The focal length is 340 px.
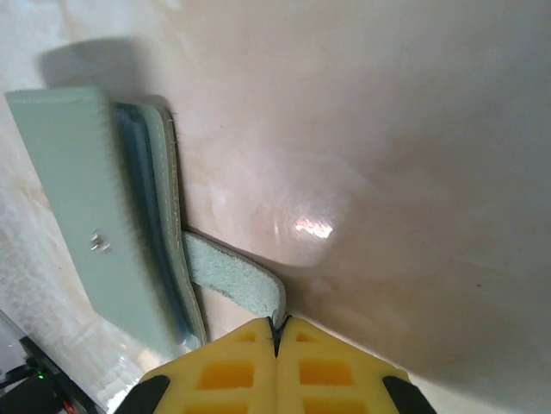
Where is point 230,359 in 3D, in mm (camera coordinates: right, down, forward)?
(-9, 31, 70)

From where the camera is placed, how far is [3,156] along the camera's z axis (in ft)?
0.692

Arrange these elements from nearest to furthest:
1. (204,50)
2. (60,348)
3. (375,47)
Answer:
1. (375,47)
2. (204,50)
3. (60,348)

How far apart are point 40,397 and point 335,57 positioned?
549 mm

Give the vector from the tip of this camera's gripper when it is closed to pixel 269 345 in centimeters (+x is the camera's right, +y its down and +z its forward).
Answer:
(-0.2, -0.5, -1.8)

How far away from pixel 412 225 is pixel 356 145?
0.066 feet

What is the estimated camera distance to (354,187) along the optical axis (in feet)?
0.241

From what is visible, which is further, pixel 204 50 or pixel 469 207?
pixel 204 50

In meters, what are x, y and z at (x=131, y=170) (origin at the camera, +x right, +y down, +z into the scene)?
(-0.043, -0.012, 0.101)

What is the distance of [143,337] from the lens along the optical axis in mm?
138

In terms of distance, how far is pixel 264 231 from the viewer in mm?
96

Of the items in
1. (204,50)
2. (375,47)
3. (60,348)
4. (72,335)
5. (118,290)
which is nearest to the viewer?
(375,47)

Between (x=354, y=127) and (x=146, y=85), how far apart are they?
0.066 metres

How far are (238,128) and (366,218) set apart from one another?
39mm

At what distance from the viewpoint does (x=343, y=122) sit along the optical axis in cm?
6.9

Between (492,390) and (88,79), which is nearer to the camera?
(492,390)

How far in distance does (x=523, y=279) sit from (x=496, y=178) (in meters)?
0.020

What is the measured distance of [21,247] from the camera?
28.2 cm

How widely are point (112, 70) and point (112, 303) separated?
0.093m

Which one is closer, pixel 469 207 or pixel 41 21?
pixel 469 207

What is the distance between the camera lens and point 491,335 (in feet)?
0.226

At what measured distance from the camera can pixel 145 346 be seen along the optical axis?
0.200 m

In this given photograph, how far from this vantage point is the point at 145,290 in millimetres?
115

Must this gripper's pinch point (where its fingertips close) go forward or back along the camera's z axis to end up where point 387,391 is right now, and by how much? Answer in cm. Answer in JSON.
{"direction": "back", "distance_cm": 3.5}

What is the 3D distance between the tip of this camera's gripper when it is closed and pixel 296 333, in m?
0.014

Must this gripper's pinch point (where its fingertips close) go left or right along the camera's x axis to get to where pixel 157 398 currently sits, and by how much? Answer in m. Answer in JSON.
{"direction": "left", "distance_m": 0.020}

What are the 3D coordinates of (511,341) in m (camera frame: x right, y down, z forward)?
(0.047, 0.026, 0.067)
